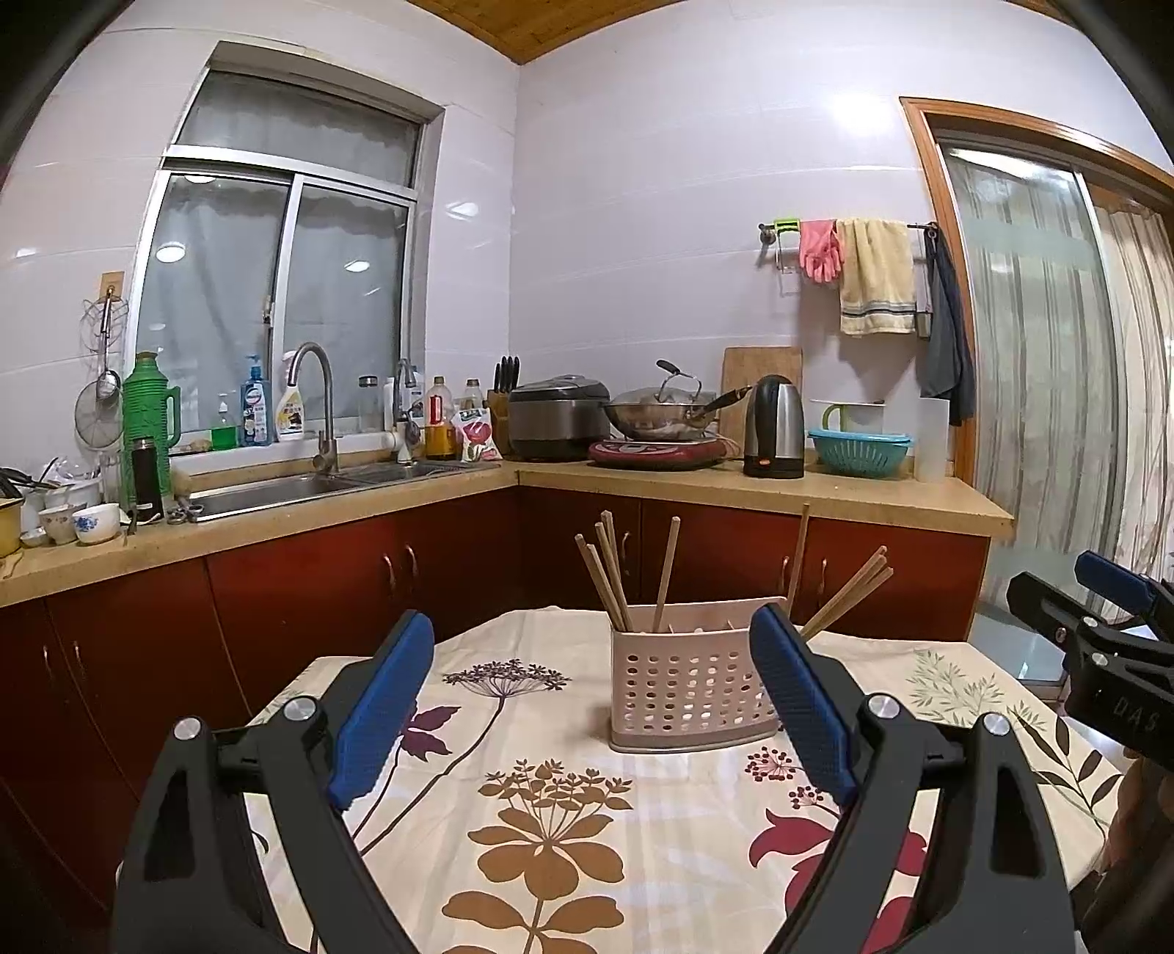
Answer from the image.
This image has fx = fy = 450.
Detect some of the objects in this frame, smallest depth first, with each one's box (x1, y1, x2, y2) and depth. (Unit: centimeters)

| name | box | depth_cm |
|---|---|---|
| wooden chopstick | [805, 546, 887, 632] | 33.5 |
| wooden chopstick | [575, 534, 624, 631] | 34.8 |
| wooden chopstick | [595, 521, 634, 632] | 36.3 |
| silver electric kettle | [743, 375, 805, 478] | 93.5 |
| yellow towel | [836, 219, 916, 336] | 96.4 |
| teal plastic basket | [809, 429, 913, 478] | 96.8 |
| blue dish soap bottle | [240, 354, 273, 446] | 100.5 |
| pink rubber glove | [800, 220, 842, 283] | 101.9 |
| red induction cooker | [588, 437, 726, 470] | 110.4 |
| rice cooker | [508, 375, 611, 461] | 125.4 |
| wooden cutting board | [718, 346, 802, 446] | 131.8 |

